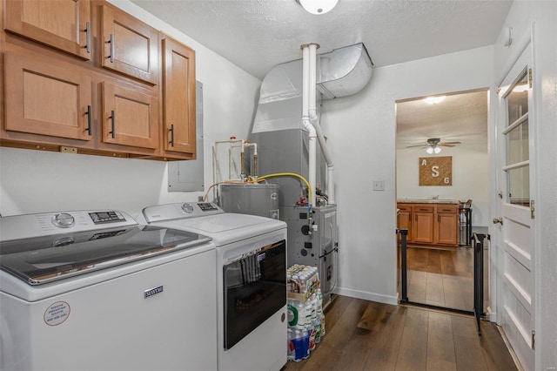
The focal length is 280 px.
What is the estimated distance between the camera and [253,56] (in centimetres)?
263

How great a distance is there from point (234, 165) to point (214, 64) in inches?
37.7

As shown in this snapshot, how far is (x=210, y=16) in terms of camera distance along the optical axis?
2.02 m

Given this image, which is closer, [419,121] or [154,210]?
[154,210]

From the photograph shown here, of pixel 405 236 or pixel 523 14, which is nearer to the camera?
pixel 523 14

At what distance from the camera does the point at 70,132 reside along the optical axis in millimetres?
1255

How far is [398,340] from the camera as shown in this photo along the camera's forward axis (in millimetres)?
2137

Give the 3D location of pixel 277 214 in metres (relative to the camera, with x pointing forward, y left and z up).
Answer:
(2.37, 0.01, -0.25)

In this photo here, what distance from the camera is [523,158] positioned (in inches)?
70.0

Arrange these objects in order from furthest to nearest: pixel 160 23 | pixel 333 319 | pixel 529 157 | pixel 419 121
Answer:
1. pixel 419 121
2. pixel 333 319
3. pixel 160 23
4. pixel 529 157

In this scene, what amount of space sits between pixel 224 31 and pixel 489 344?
314 cm

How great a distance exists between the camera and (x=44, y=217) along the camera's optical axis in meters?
1.31

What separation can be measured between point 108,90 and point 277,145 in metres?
1.55

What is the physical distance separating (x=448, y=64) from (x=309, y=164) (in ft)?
5.22

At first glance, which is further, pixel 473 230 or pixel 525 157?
pixel 473 230

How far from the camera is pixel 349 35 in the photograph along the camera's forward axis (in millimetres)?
2271

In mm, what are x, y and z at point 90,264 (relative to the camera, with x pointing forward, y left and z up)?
(904, 612, -256)

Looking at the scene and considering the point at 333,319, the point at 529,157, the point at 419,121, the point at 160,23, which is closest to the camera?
the point at 529,157

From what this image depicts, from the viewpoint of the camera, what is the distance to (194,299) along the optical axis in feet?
3.93

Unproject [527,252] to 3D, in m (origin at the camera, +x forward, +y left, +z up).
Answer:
(1.67, -1.50, -0.41)

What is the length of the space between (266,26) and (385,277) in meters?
2.55

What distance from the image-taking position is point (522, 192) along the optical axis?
180 centimetres

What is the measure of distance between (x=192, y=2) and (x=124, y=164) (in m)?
1.17
